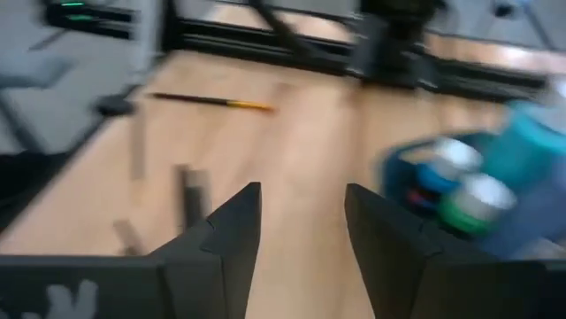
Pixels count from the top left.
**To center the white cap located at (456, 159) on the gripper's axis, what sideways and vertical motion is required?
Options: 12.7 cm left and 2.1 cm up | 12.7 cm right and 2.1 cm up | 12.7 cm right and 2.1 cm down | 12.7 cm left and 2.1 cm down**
12.7 cm right and 2.1 cm down

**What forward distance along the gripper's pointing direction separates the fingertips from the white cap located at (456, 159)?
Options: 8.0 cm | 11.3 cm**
11.3 cm

